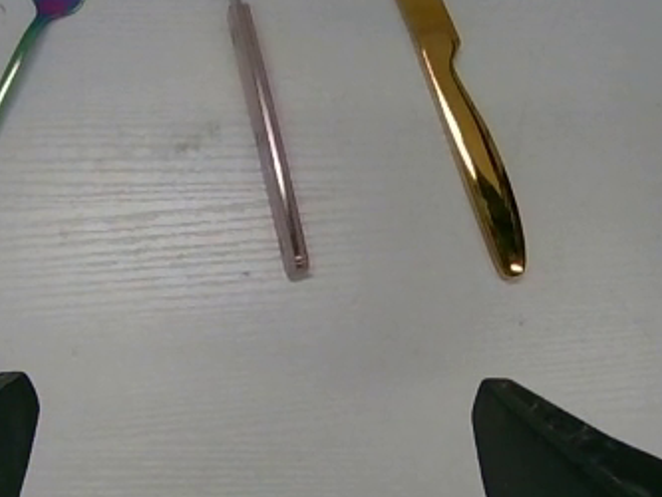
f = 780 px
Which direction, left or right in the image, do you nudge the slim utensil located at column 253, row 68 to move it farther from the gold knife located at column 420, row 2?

left

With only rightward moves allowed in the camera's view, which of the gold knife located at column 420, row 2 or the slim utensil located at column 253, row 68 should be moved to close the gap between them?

the slim utensil

